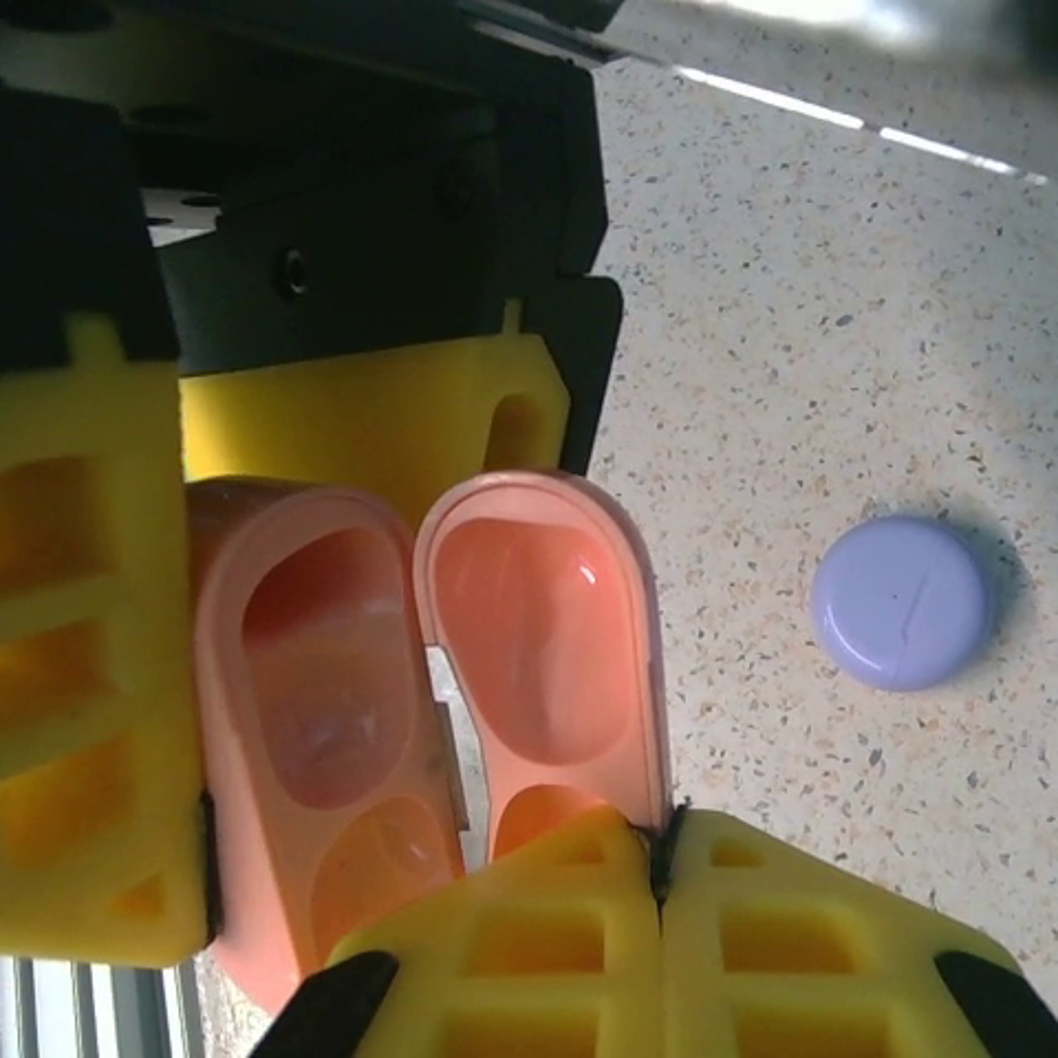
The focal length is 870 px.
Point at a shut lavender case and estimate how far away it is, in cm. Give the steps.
Position in the image: (900, 600)
Opposite edges: (838, 538), (966, 666)
Size in pixels = √((966 - 838)² + (666 - 538)²) = 181 px
True size ≈ 4.8 cm
Depth = focal length · true size / size in pixels = 870 · 4.8 / 181 = 23.1 cm
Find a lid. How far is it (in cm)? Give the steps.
Position in the image: (538, 640)
Opposite edges: (514, 472), (573, 789)
Size in pixels = √((573 - 514)² + (789 - 472)²) = 322 px
True size ≈ 3.1 cm
Depth = focal length · true size / size in pixels = 870 · 3.1 / 322 = 8.4 cm
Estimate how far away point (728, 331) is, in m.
0.291
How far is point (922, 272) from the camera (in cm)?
27.2
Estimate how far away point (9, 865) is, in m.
0.061
